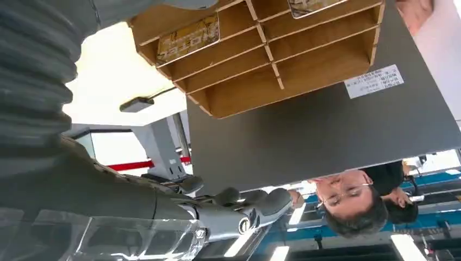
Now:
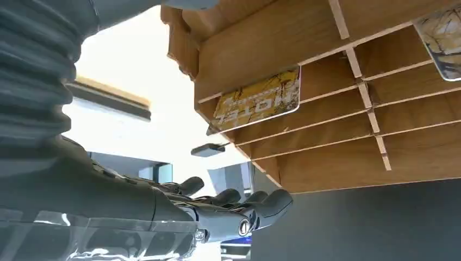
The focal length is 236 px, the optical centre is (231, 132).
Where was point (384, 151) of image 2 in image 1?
[277, 74]
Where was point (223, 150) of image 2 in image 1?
[152, 102]
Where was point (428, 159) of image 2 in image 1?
[304, 78]
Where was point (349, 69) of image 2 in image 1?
[250, 14]
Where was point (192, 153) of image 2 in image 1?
[121, 109]
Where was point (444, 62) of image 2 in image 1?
[294, 8]
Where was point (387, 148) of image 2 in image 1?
[279, 72]
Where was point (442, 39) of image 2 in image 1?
out of view
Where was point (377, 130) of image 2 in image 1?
[272, 59]
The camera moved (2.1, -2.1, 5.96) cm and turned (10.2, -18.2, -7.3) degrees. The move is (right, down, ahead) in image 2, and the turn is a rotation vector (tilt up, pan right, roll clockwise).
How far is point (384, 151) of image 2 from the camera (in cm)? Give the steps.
In image 1: (277, 74)
Lens distortion: small
Without the rotation = (277, 74) rotated by (-10.2, 18.2, 7.3) degrees = (366, 125)
Disparity in y = 125 - 151 = -26 px
Pixels from centre = 125 - 132 = -7 px
Depth = (focal length * move down - pixels from centre * move ahead) / disparity = (236 * (-2.1) - (-7) * 5.96) / (-26) = (-495.6 - (-41.72)) / (-26) = -453.88 / (-26) = 17.5 cm
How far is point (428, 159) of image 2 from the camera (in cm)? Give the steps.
In image 1: (304, 78)
Lens distortion: small
Without the rotation = (304, 78) rotated by (-10.2, 18.2, 7.3) degrees = (400, 132)
Disparity in x = 400 - 428 = -28 px
Pixels from centre = 400 - 231 = 169 px
Depth = (focal length * move right - pixels from centre * move ahead) / disparity = (236 * 2.1 - 169 * 5.96) / (-28) = (495.6 - 1007.24) / (-28) = -511.64 / (-28) = 18.3 cm
